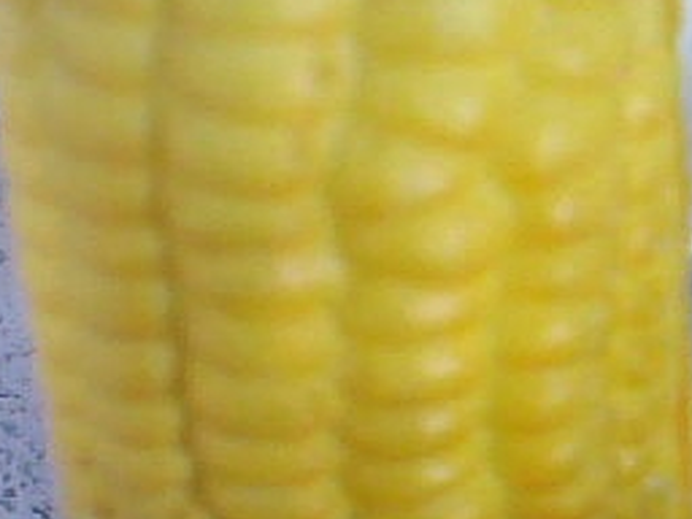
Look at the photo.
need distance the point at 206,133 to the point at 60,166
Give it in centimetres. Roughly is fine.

1

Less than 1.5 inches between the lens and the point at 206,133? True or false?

false

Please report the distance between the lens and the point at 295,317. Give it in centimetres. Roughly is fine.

8

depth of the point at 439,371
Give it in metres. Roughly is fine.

0.08

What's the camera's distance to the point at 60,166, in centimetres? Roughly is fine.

8

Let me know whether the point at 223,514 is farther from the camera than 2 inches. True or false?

true

